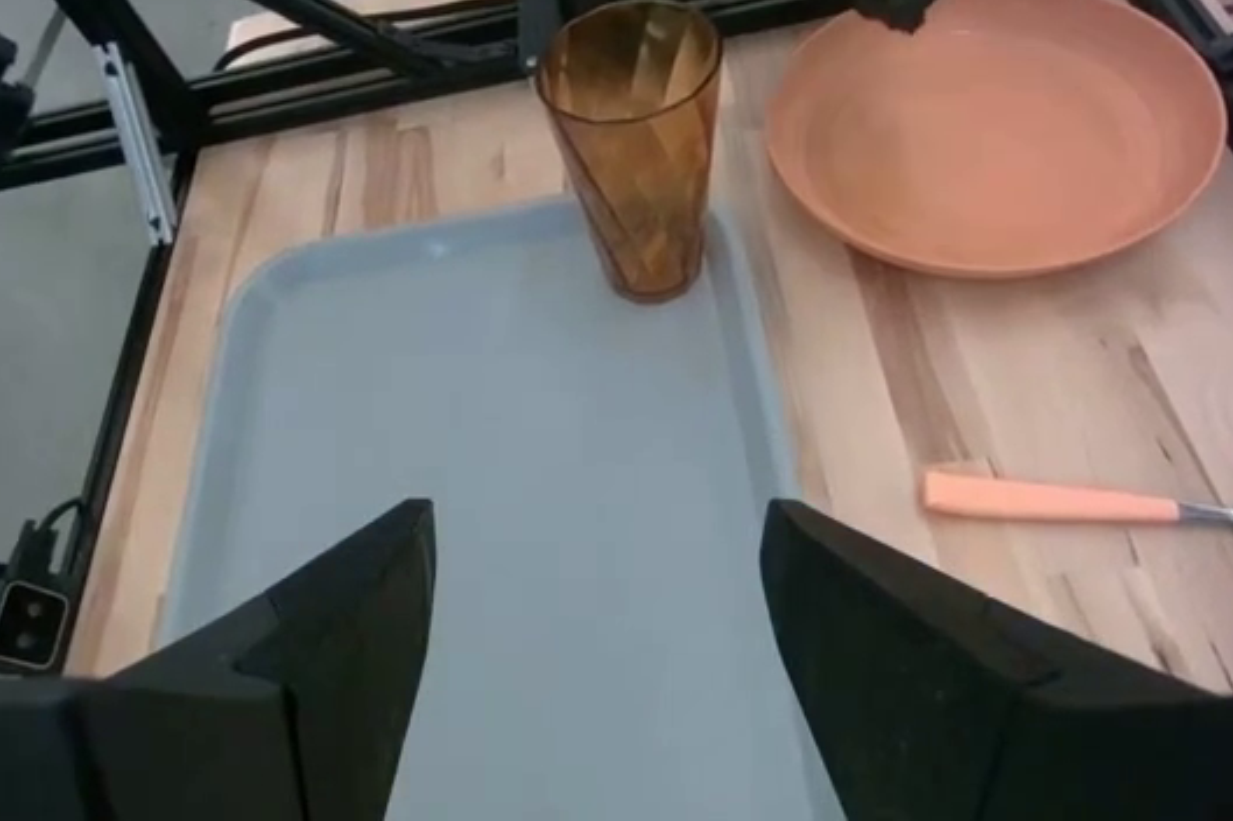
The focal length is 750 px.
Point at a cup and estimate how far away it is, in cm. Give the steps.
Pixel: (628, 73)
Opposite edges: (557, 142), (712, 156)
Size in pixels = √((712 - 557)² + (156 - 142)²) = 156 px
True size ≈ 8.8 cm
Depth = focal length · true size / size in pixels = 750 · 8.8 / 156 = 42.3 cm
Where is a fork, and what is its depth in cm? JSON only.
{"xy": [954, 495], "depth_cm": 38.4}
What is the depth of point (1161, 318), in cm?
41.4
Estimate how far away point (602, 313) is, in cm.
50.2
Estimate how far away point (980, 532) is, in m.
0.38
